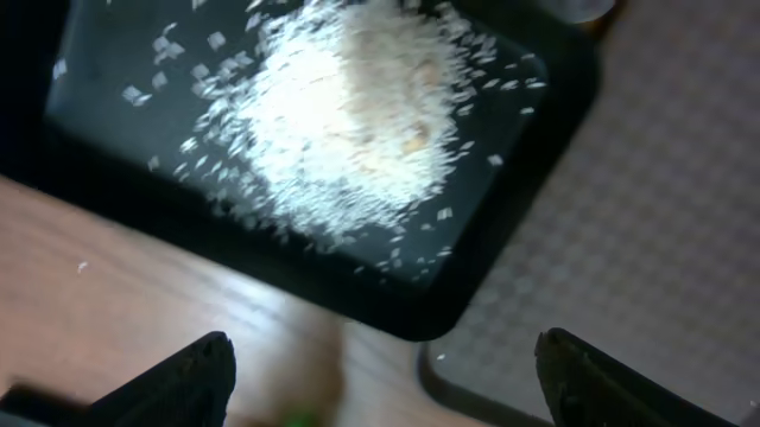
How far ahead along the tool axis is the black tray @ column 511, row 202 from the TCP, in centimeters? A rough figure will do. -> 14
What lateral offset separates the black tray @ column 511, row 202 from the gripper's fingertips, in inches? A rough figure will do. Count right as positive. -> +3
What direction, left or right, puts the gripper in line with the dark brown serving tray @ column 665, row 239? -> right
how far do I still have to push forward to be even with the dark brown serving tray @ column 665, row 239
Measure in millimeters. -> 155
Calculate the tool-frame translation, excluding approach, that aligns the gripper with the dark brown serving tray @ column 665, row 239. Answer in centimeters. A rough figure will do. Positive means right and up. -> (+19, -6)
